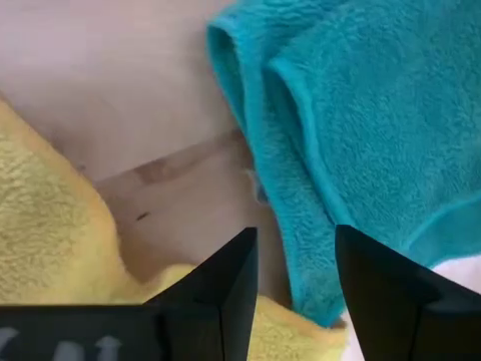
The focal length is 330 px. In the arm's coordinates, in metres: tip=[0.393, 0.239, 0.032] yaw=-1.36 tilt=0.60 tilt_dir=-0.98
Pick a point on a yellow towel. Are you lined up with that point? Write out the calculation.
Yellow towel: pixel (29, 241)
Spot straight below the gripper: (246, 219)
Error right in the image ≈ -0.076 m
Error up in the image ≈ 0.003 m
Image right, in the arm's axes = (cos(yaw), sin(yaw)) = (cos(-1.36), sin(-1.36)) = (0.209, -0.978)
Image up, in the arm's axes = (-sin(yaw), cos(yaw)) = (0.978, 0.209)
Move = error right × image right + error up × image up = -0.076 × (0.209, -0.978) + 0.003 × (0.978, 0.209) = (-0.013, 0.075) m
Target = tip + move = (0.393, 0.239) + (-0.013, 0.075) = (0.380, 0.314) m
Length of the move = √((-0.013)² + 0.075²) = 0.076 m
Lined up (within 0.02 m)? 0.076 ≥ 0.02, so no
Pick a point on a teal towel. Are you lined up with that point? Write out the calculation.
Teal towel: pixel (373, 85)
Spot straight below the gripper: (246, 219)
Error right in the image ≈ 0.049 m
Error up in the image ≈ 0.057 m
Image right, in the arm's axes = (cos(yaw), sin(yaw)) = (cos(-1.36), sin(-1.36)) = (0.209, -0.978)
Image up, in the arm's axes = (-sin(yaw), cos(yaw)) = (0.978, 0.209)
Move = error right × image right + error up × image up = 0.049 × (0.209, -0.978) + 0.057 × (0.978, 0.209) = (0.066, -0.036) m
Target = tip + move = (0.393, 0.239) + (0.066, -0.036) = (0.459, 0.203) m
Length of the move = √(0.066² + (-0.036)²) = 0.075 m
Lined up (within 0.02 m)? 0.075 ≥ 0.02, so no
